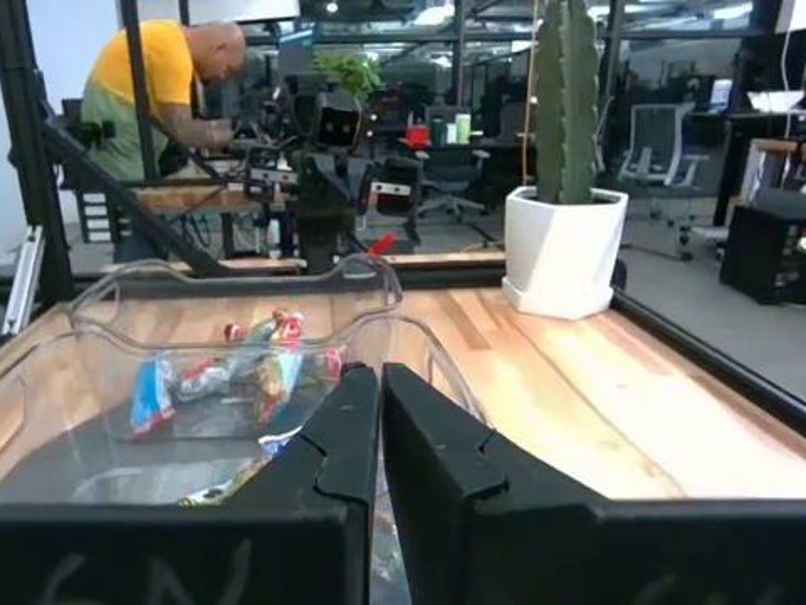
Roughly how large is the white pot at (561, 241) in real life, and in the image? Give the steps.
True size: about 13.3 cm
Opposite edges: (561, 316), (566, 205)
Size in pixels = sqrt((566 - 561)^2 + (316 - 205)^2) = 111 px
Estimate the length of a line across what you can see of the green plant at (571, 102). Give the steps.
True size: about 6.1 cm
Opposite edges: (538, 102), (595, 102)
Size in pixels = 595 - 538 = 57 px
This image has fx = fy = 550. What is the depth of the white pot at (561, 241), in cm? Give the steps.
Distance from the camera = focal length * true size / size in pixels = 550 * 13.3 / 111 = 65.9 cm
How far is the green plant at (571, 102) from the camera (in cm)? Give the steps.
Distance from the camera = focal length * true size / size in pixels = 550 * 6.1 / 57 = 58.9 cm
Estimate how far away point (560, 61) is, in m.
0.595
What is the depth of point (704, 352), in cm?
52.9
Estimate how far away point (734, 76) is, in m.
3.652
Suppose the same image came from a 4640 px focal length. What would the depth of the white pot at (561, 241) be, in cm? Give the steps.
Distance from the camera = focal length * true size / size in pixels = 4640 * 13.3 / 111 = 556.0 cm
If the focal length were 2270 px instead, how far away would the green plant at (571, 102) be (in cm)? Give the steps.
Distance from the camera = focal length * true size / size in pixels = 2270 * 6.1 / 57 = 242.9 cm
